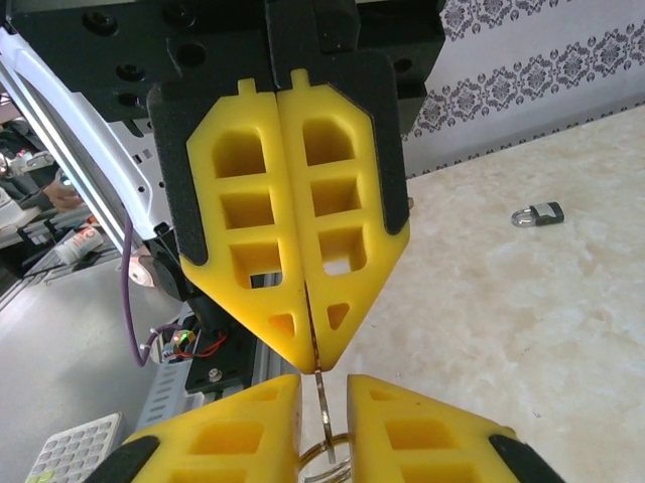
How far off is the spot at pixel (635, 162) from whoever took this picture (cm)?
48.6 cm
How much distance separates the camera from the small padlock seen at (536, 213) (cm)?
44.4 cm
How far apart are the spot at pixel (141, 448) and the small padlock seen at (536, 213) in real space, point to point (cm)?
47.3 cm
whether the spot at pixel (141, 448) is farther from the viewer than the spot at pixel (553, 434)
no
